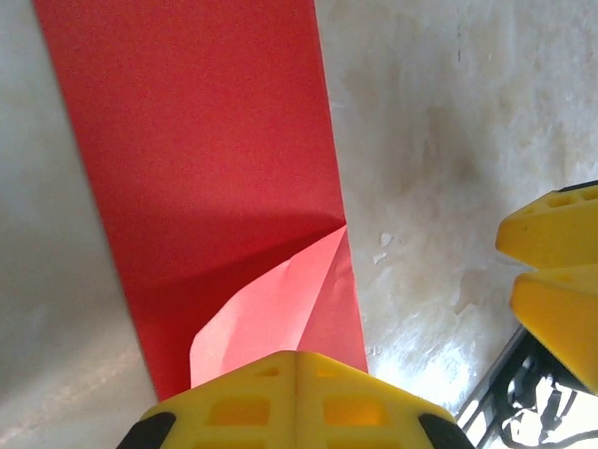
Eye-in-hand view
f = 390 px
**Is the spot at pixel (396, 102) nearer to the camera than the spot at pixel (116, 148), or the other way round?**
spot at pixel (116, 148)

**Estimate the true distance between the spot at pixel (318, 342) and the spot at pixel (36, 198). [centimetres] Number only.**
12.1

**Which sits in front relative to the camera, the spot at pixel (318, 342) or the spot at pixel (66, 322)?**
spot at pixel (66, 322)

